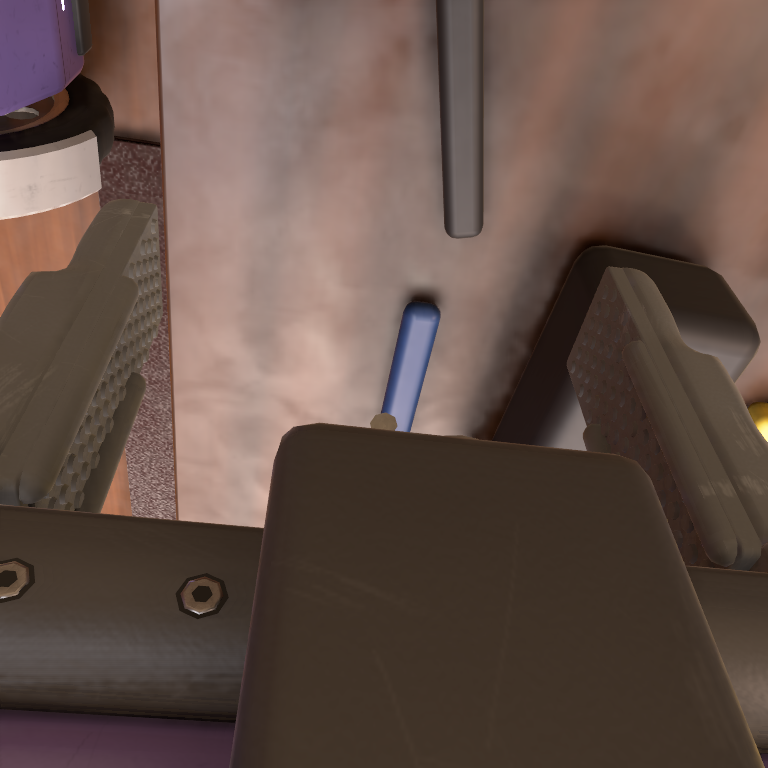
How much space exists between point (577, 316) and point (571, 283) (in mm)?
16

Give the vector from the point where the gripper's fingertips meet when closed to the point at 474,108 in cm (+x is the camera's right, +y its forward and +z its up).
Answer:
(2.9, 6.5, 6.6)

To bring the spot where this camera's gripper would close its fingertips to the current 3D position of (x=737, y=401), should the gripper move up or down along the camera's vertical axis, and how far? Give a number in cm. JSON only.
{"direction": "down", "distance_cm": 2.4}

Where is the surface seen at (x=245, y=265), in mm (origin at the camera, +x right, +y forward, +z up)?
(-53, 268, 45)

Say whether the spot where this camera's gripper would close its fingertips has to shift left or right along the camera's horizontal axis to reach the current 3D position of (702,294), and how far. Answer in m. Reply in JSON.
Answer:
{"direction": "right", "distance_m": 0.110}

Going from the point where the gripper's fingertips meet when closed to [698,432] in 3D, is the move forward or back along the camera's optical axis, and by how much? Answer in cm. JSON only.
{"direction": "back", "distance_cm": 4.3}

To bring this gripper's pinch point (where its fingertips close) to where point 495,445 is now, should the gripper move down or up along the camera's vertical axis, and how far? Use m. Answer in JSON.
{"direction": "down", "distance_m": 0.026}

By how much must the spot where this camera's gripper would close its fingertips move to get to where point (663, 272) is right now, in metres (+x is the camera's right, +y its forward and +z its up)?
(0.099, 0.092, 0.018)

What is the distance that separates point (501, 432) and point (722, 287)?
105 mm

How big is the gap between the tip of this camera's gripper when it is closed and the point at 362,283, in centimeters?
11.8

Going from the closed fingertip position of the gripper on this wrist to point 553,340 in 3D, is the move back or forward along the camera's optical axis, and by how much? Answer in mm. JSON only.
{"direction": "forward", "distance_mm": 110}

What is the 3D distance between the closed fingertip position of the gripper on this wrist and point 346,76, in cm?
10.2

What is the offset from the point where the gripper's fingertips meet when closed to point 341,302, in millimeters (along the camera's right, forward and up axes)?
(-16, 122, 11)

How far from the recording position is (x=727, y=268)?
0.271m

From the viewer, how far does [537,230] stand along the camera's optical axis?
0.852 feet

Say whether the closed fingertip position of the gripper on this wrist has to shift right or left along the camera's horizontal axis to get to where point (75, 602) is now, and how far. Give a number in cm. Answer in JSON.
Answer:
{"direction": "left", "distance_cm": 2.7}

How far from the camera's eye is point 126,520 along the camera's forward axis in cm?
7.2

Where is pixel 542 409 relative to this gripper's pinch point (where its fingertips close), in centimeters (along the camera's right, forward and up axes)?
(6.1, 10.9, -3.0)

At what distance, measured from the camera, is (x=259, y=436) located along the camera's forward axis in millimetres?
328
